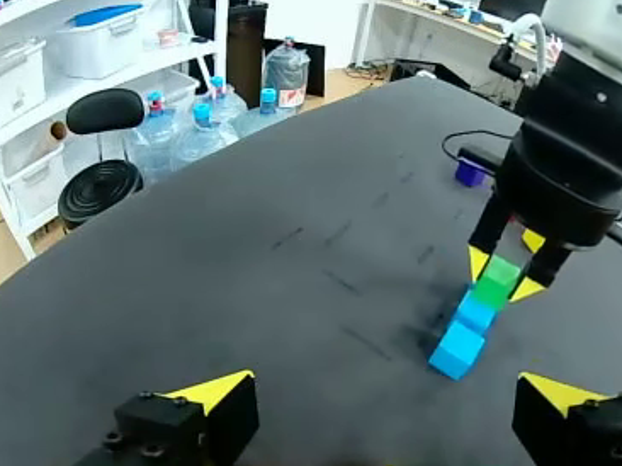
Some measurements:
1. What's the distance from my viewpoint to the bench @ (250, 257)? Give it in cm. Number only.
33.8
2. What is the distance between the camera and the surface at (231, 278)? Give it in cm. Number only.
32.0
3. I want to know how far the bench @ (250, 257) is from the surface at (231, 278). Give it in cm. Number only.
2.9
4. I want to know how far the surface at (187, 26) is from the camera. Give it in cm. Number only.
159.0
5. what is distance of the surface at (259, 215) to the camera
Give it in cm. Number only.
38.0
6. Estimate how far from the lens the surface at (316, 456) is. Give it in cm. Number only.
21.1
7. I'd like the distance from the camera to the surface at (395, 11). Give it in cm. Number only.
269.5
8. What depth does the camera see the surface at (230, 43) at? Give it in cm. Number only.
167.1
